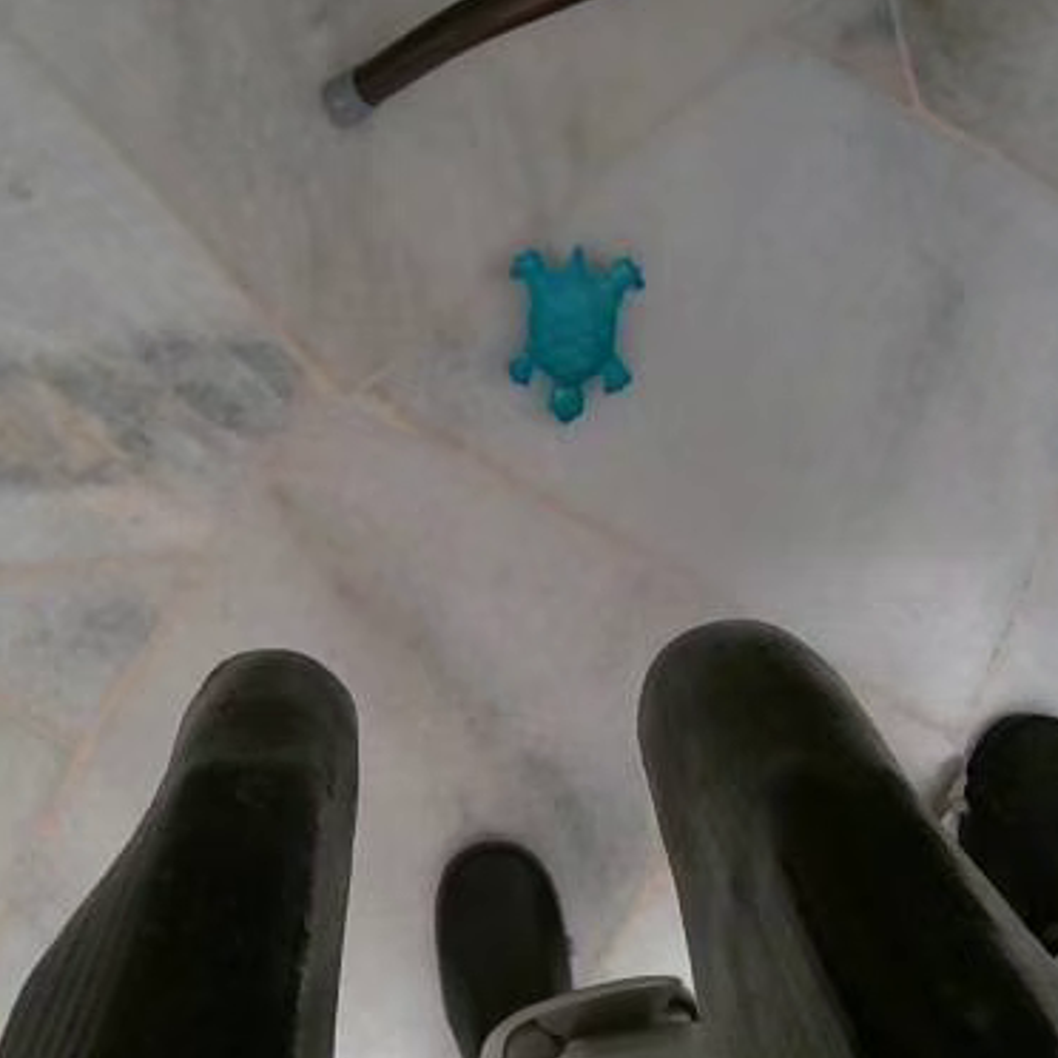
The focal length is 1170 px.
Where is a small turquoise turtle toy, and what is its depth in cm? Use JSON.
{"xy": [573, 322], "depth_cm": 61.9}
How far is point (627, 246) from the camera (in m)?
0.627
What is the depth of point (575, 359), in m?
0.622
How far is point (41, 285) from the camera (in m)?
0.634
